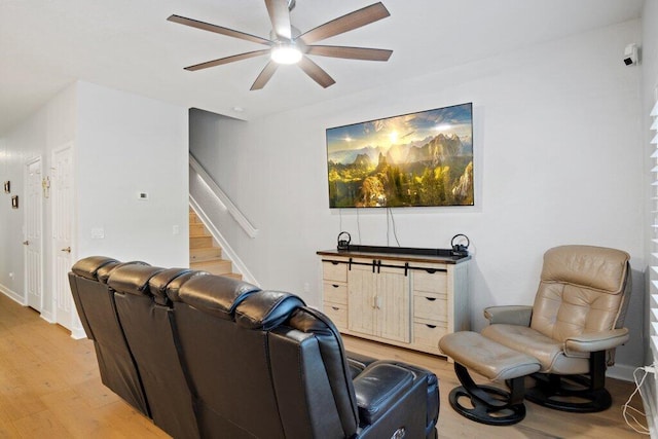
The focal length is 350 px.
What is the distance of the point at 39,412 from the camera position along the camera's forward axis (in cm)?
235

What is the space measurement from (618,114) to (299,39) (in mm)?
2511

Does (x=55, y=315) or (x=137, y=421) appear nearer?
(x=137, y=421)

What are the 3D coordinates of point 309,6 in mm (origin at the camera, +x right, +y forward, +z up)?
(-131, 2420, 1471)

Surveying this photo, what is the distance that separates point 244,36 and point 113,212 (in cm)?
276

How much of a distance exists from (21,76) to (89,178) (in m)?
1.19

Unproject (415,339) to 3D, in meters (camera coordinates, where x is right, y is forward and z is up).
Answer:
(0.82, 3.29, -1.13)

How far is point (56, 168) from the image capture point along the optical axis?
13.5 ft

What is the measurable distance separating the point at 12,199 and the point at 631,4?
7.80 m

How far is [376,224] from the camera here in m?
4.07

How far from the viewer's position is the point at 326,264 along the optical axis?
12.9 ft

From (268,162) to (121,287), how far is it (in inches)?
137

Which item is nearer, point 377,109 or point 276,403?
point 276,403

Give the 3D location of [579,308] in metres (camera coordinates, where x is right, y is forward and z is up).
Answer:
(1.82, 2.55, -0.65)

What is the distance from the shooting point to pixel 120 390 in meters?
2.35

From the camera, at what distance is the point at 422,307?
10.7 ft

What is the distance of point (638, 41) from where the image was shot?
263cm

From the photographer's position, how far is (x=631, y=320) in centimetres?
268

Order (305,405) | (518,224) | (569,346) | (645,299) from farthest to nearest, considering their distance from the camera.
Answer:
1. (518,224)
2. (645,299)
3. (569,346)
4. (305,405)

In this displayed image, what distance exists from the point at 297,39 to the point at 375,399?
2.17 m

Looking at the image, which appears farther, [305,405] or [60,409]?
[60,409]

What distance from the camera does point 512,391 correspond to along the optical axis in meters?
2.18

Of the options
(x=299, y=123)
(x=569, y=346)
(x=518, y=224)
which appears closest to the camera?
(x=569, y=346)
